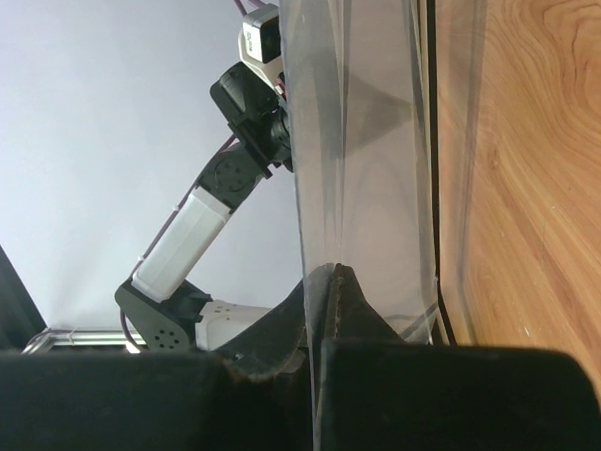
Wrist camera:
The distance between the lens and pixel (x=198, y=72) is 30.2 in.
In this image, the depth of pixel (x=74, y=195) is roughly 36.5 in.
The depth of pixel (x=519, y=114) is 9.4 in.
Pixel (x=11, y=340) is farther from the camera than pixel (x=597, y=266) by 99.2 in.
